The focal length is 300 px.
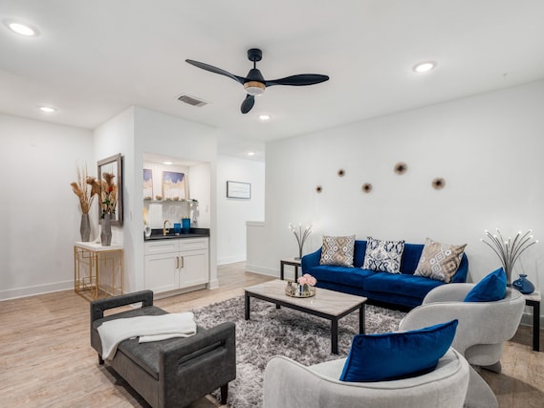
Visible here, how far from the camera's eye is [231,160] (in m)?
7.70

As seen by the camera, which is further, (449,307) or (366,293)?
(366,293)

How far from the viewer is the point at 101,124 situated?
494 cm

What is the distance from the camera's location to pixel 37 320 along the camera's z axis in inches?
140

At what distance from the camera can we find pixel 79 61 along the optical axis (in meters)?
2.88

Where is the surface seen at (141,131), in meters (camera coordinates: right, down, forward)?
(-1.80, -1.00, 4.13)

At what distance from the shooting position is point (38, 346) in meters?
2.89

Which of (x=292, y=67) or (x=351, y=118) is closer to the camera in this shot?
(x=292, y=67)

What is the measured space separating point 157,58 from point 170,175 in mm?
2668

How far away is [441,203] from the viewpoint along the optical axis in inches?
155

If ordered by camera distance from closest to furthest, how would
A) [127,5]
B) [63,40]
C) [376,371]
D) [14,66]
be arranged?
[376,371]
[127,5]
[63,40]
[14,66]

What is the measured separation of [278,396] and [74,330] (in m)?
3.00

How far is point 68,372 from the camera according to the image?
2.42 metres

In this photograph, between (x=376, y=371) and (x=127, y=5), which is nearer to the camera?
(x=376, y=371)

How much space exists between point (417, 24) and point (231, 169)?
230 inches

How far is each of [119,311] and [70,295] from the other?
136 cm

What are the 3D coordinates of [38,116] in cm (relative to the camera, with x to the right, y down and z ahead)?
(-349, -132, 451)

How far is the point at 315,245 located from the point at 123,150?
339 cm

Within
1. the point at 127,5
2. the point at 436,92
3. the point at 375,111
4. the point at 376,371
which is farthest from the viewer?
the point at 375,111

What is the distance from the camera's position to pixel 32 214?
4.66 m

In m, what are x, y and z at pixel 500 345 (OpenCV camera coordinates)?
(1.66, 1.03, 2.17)

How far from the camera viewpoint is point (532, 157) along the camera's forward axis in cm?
333

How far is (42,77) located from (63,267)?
3.07 m
